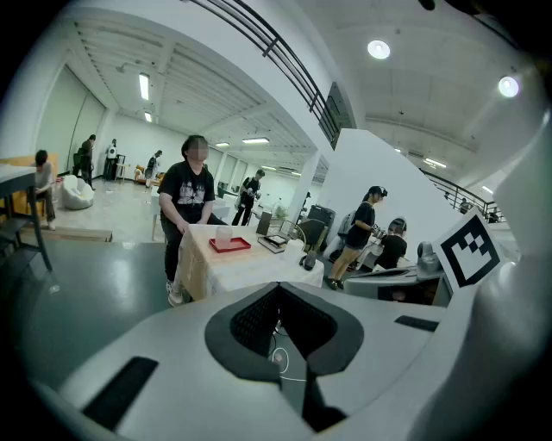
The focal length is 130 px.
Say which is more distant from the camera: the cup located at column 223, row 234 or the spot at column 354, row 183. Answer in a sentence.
My answer is the spot at column 354, row 183.
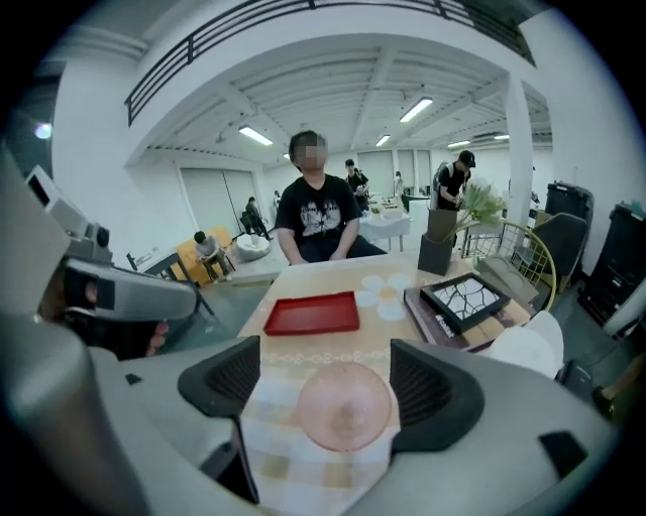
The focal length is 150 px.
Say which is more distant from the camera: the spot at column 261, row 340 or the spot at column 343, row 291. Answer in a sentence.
My answer is the spot at column 343, row 291.
